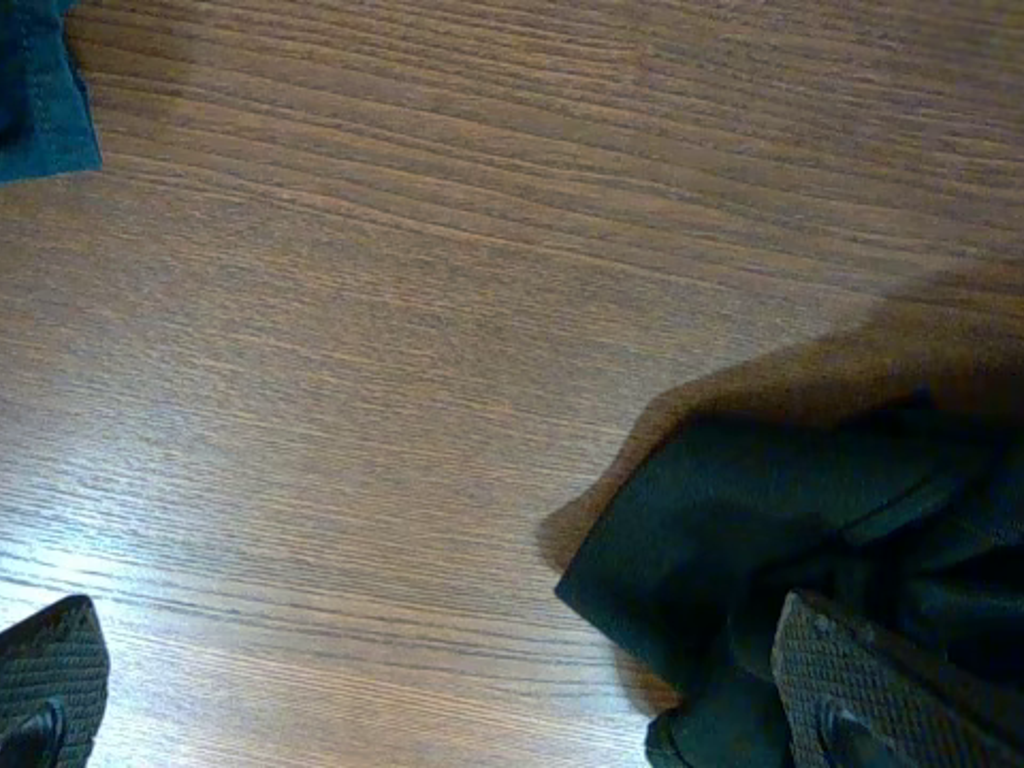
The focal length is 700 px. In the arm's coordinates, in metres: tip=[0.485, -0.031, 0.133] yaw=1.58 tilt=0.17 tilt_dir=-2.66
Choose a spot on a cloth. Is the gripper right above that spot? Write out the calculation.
Cloth: at (939, 515)
Going straight down, the gripper lands at: (476, 361)
Error right in the image ≈ 0.135 m
Error up in the image ≈ -0.032 m
Image right, in the arm's axes = (cos(yaw), sin(yaw)) = (cos(1.58), sin(1.58)) = (-0.009, 1.000)
Image up, in the arm's axes = (-sin(yaw), cos(yaw)) = (-1.000, -0.009)
Move = error right × image right + error up × image up = 0.135 × (-0.009, 1.000) + (-0.032) × (-1.000, -0.009) = (0.031, 0.135) m
New position = tip + move = (0.485, -0.031) + (0.031, 0.135) = (0.516, 0.104) m
Distance to move = √(0.031² + 0.135²) = 0.139 m
Lined up (within 0.02 m)? 0.139 ≥ 0.02, so no
